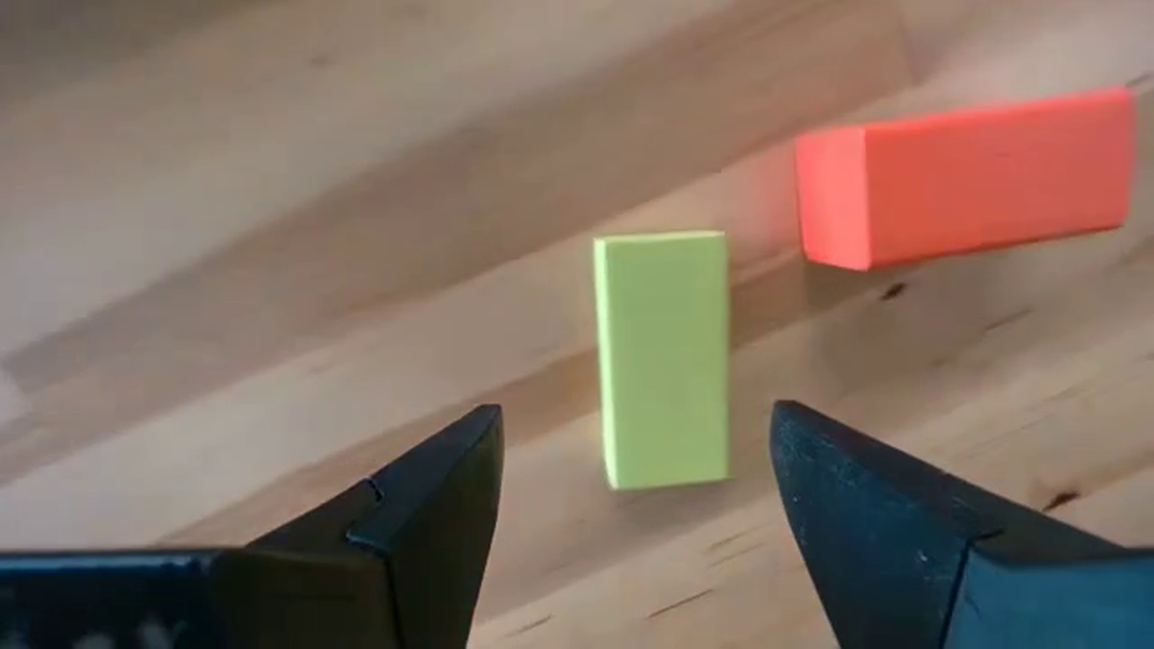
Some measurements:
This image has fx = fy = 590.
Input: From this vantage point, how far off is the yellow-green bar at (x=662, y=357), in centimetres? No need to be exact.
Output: About 14 cm.
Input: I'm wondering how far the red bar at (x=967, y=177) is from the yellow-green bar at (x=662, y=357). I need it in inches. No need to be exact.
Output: Looks like 3 in.
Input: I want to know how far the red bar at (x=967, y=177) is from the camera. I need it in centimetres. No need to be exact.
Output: Roughly 12 cm.
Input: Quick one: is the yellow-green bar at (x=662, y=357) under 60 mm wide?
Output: yes
